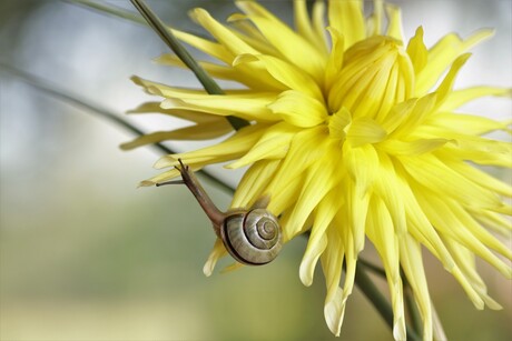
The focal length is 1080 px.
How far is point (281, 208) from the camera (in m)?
0.354
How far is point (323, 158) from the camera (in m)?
0.357
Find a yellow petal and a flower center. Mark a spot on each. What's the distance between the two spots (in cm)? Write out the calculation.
Yellow petal: at (227, 106), depth ≈ 35.1 cm
Flower center: at (372, 78), depth ≈ 36.4 cm
Difference in the image plane ≈ 5.0 cm
Depth difference = 36.4 - 35.1 = 1.3 cm
Distance = √(difference in the image plane² + depth difference²) = √(5.0² + 1.3²) = 5.2 cm
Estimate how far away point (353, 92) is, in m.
0.366
